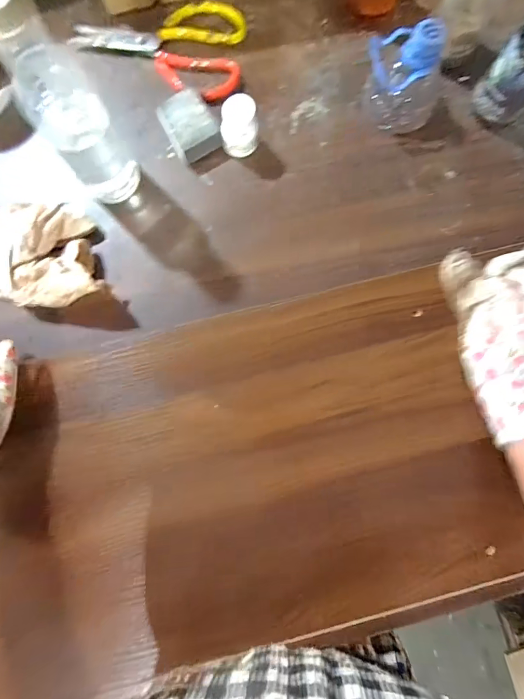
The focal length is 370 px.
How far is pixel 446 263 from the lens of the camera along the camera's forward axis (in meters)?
0.40

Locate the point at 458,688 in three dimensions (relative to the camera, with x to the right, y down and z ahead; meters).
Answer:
(0.551, 0.947, 1.025)

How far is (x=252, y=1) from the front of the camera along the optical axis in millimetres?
464

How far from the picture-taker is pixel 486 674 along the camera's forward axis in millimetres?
1037

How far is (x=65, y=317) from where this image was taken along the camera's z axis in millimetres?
413

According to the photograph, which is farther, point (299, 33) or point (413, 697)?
point (299, 33)

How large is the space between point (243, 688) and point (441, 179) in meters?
0.52

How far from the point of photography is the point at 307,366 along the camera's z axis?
424mm

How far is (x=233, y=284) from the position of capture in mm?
428

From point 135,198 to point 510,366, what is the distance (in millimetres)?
440

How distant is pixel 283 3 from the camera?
1.526 ft

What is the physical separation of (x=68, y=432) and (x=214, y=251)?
0.26 m

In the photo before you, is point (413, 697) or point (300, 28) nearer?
point (413, 697)

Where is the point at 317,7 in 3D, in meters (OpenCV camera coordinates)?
(0.070, -0.432, 0.463)

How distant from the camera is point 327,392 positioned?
419mm

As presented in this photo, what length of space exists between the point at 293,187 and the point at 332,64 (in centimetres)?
17.0

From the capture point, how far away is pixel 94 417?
1.308ft

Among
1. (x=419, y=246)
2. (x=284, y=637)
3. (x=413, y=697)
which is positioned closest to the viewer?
(x=413, y=697)

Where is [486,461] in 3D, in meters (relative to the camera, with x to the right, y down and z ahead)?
(0.246, 0.122, 0.400)

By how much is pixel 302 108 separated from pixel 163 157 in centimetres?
18.0

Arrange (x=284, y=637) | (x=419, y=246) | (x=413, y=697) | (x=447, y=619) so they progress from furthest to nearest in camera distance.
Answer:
(x=447, y=619)
(x=419, y=246)
(x=284, y=637)
(x=413, y=697)

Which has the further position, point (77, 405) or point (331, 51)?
point (331, 51)

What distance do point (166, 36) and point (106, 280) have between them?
1.001 ft
